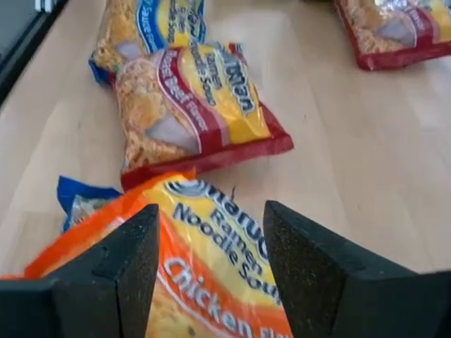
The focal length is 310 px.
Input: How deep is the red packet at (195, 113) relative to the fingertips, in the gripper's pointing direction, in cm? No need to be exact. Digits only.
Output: 9
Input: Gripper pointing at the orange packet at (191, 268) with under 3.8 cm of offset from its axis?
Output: yes
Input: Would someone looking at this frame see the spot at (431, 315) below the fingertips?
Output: yes
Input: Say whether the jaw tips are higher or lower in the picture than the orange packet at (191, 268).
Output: higher
